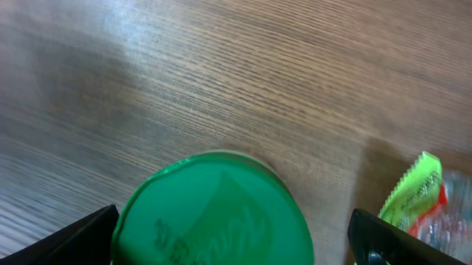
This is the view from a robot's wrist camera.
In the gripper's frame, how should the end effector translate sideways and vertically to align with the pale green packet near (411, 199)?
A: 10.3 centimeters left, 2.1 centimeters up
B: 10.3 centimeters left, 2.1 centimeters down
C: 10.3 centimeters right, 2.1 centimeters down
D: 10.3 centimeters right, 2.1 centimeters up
C
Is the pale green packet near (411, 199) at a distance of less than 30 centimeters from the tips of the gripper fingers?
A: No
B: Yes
B
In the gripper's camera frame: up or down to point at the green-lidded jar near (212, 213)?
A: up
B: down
A
